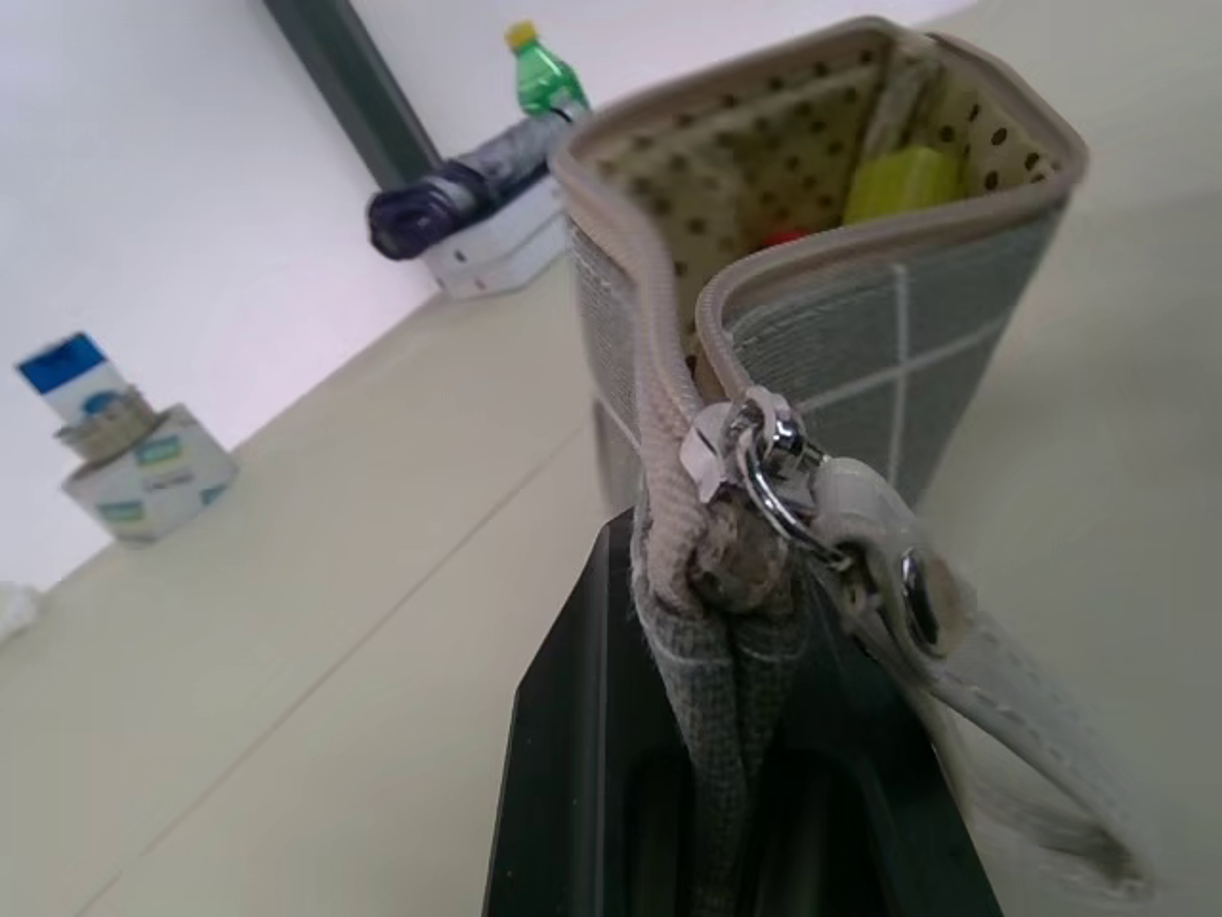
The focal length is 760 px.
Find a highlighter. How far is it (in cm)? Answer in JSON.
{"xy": [902, 182], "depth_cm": 17.1}
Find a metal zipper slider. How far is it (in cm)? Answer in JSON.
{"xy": [736, 469], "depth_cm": 6.0}
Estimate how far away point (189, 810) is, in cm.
24.0
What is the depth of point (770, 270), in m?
0.107
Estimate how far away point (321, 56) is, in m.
0.837
